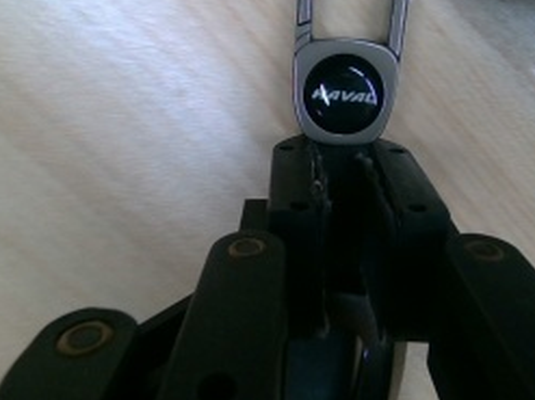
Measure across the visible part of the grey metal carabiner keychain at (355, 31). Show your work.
Real size: about 2.1 cm
Edge pixels: (298, 29), (402, 34)
Apparent size = sqrt((402 - 298)^2 + (34 - 29)^2) = 104 px
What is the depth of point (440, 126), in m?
0.105
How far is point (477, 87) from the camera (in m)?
0.102
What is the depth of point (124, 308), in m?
0.123
